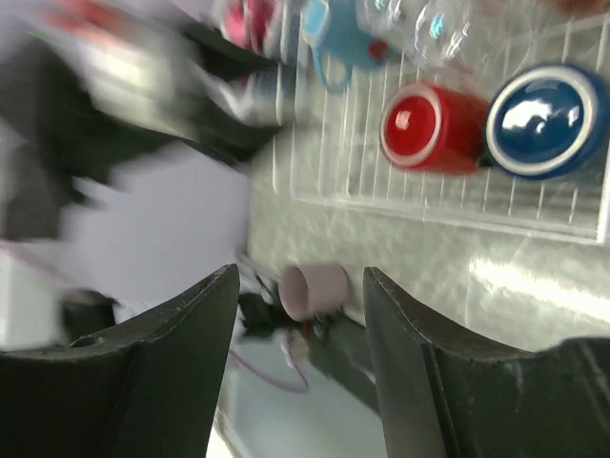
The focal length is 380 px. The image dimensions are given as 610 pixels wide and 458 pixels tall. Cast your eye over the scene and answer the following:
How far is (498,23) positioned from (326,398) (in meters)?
0.619

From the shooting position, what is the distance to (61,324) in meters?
0.427

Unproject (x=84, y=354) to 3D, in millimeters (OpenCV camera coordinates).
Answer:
(-37, 21, 61)

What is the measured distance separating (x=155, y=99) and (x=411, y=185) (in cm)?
36.6

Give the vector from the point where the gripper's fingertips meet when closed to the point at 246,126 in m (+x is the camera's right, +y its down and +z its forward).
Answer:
(-0.043, -0.092, 0.124)

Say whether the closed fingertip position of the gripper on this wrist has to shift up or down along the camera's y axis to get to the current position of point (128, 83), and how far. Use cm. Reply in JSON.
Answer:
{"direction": "up", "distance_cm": 10.6}

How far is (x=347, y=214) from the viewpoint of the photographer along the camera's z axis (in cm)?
62.1

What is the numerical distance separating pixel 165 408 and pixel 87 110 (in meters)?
0.248

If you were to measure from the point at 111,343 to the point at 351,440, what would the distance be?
2.149ft

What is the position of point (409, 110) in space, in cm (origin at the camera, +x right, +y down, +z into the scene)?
(9.0, -10.8, 34.7)

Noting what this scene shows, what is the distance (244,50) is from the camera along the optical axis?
0.303m

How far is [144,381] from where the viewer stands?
0.225ft

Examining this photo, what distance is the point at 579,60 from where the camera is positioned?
345 millimetres

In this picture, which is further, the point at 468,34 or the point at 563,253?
the point at 563,253

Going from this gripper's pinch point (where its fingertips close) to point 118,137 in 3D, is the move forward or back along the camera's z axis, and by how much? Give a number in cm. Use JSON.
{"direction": "forward", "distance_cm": 12.8}

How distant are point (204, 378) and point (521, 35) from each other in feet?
1.468

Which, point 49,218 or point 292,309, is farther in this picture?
point 292,309

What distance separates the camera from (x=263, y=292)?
2.753 ft

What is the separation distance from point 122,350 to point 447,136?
1.022 feet

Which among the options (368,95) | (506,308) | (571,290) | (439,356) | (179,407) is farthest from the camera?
(368,95)

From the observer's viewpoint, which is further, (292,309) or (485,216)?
(292,309)

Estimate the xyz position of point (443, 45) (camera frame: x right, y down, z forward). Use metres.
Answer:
(0.112, -0.154, 0.316)

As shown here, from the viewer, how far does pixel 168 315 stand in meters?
0.093

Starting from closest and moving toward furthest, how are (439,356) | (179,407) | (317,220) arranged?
(439,356), (179,407), (317,220)

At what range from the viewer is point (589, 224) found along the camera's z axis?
344 mm

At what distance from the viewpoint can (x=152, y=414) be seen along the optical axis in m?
0.072

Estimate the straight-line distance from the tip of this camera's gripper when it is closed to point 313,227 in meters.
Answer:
0.554
